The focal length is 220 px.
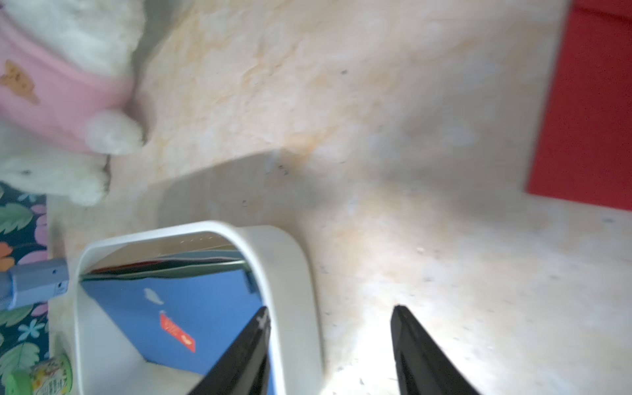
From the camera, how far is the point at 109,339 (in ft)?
0.692

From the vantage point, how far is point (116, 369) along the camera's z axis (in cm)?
21.2

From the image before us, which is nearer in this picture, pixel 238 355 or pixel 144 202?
pixel 238 355

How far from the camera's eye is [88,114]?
0.258 metres

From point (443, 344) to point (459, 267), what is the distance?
48mm

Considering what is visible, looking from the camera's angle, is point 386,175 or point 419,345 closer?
point 419,345

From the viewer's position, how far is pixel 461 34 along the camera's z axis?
0.456ft

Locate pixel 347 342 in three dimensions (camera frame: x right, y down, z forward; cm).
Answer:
(1.9, 10.6, 16.8)

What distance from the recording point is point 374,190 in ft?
0.526

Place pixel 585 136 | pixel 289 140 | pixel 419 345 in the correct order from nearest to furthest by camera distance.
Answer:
pixel 419 345, pixel 585 136, pixel 289 140

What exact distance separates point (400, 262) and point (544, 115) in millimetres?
113

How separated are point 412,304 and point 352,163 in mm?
100

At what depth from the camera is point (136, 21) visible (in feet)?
0.695

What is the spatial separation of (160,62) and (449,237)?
354 mm

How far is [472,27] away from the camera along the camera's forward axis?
13.7cm

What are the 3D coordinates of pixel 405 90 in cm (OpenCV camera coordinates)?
(5.6, -6.6, 15.3)

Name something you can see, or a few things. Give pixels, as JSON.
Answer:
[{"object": "box wall", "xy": [290, 274]}, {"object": "small green container", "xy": [41, 376]}]

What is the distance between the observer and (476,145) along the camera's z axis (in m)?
0.135
